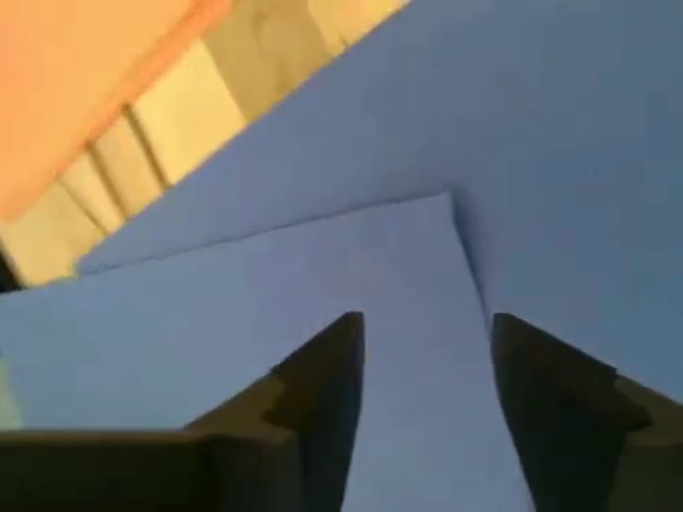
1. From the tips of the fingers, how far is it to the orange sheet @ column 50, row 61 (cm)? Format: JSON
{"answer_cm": 21.8}
